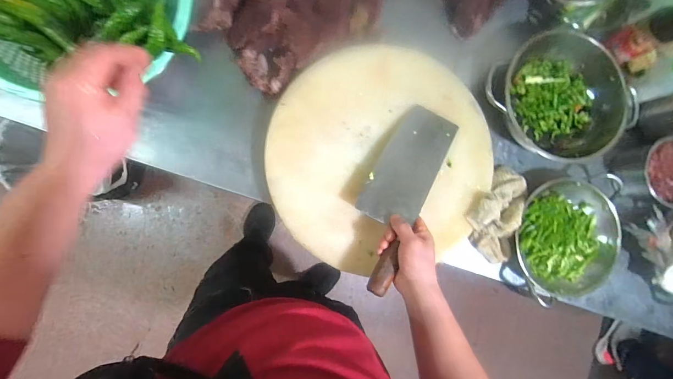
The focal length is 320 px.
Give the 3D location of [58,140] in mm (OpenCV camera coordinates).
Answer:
(-249, -44, 288)

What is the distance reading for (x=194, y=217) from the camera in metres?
1.33

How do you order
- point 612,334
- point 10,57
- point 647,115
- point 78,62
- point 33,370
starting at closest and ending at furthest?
1. point 78,62
2. point 10,57
3. point 647,115
4. point 33,370
5. point 612,334

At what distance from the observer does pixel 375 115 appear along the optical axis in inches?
23.43

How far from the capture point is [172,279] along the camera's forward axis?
1331mm

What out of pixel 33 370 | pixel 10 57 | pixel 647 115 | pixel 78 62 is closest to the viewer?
pixel 78 62

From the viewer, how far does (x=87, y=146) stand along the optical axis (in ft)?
0.97

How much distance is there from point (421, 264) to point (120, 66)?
44.5 cm

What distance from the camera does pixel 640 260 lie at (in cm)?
68.4

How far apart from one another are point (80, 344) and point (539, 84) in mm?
1752

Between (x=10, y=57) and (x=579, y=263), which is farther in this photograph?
(x=579, y=263)

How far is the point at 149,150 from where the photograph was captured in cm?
54.9

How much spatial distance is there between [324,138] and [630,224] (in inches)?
26.22

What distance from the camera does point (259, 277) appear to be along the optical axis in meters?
0.85

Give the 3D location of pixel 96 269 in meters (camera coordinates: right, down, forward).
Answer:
(-0.955, 0.318, 1.282)

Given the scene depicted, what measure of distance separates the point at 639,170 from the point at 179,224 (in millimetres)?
1434

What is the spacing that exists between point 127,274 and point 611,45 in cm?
166.3

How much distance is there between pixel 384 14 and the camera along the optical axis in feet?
2.06

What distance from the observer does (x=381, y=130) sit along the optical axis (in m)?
0.59

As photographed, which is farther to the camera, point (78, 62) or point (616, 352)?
point (616, 352)

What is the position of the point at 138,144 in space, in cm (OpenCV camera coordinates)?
(-33.2, -7.5, 54.1)

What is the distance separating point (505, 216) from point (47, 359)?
1681mm

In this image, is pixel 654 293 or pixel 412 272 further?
pixel 654 293
